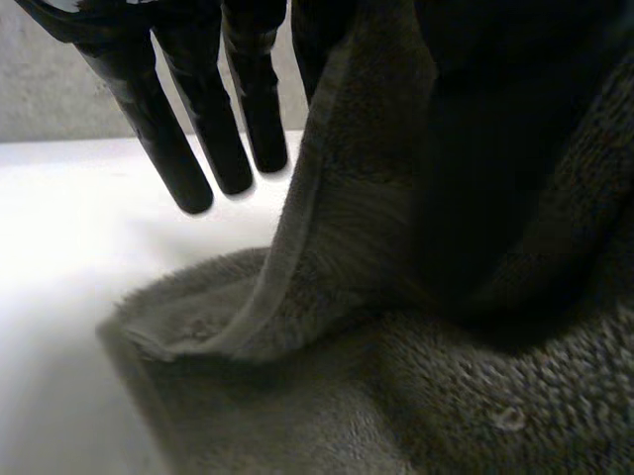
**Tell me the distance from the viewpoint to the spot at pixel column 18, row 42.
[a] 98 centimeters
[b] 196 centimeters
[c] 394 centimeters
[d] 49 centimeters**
[d] 49 centimeters

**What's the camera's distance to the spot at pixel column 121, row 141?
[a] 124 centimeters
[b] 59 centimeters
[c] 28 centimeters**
[b] 59 centimeters

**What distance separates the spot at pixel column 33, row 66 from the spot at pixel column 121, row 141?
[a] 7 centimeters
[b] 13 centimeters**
[b] 13 centimeters

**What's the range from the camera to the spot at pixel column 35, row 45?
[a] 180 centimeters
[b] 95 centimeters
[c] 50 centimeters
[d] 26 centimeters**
[c] 50 centimeters

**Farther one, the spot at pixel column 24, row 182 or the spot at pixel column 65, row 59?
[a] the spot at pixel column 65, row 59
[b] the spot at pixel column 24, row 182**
[a] the spot at pixel column 65, row 59

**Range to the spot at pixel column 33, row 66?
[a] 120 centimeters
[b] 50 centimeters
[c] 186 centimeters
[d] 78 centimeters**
[b] 50 centimeters

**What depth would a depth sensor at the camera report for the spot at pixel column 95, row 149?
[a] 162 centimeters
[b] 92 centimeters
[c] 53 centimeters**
[c] 53 centimeters

